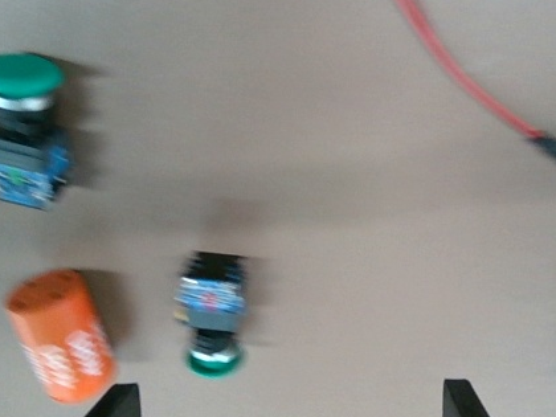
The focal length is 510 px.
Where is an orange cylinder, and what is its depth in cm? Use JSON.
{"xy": [50, 309], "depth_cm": 31.2}
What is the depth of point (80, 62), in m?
0.274
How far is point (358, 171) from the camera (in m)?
0.294
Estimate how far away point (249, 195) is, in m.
0.306
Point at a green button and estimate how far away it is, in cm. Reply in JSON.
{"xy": [15, 77], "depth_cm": 25.2}
